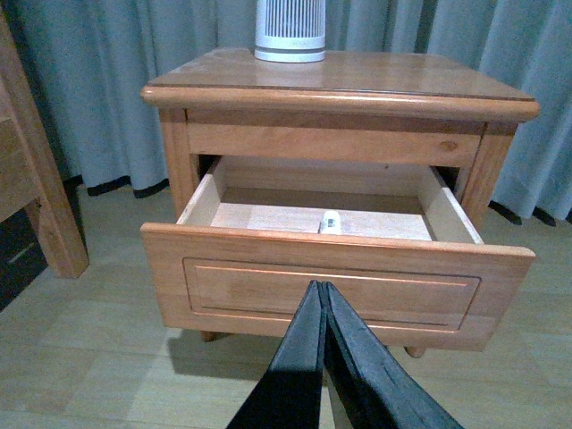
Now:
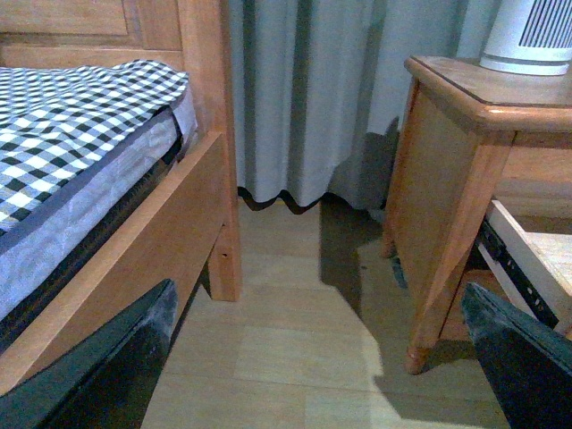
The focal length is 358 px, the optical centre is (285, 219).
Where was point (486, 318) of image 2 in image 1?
on the gripper
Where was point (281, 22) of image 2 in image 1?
hidden
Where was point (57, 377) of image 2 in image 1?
on the gripper
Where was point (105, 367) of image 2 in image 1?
on the gripper
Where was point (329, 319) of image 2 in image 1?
hidden
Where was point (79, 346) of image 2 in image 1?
on the gripper
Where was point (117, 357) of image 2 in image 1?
on the gripper
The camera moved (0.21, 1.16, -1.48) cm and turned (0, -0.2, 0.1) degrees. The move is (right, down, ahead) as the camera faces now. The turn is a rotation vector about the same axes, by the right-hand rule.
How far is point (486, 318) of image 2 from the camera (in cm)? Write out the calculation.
Same point in image 1: it moves with the camera, so can't triangulate
Depth: about 9.0 cm
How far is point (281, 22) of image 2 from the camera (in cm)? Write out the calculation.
Same point in image 1: hidden, so can't triangulate
Depth: about 81.9 cm
